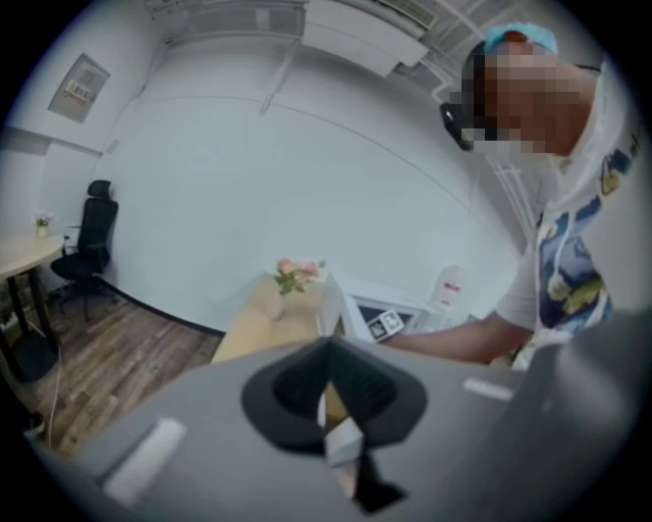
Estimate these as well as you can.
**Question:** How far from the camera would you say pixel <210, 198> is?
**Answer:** About 967 mm

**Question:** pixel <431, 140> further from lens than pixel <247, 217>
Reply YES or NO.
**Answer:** YES

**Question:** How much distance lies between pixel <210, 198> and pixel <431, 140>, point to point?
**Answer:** About 2339 mm

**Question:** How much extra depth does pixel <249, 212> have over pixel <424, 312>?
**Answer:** About 537 mm

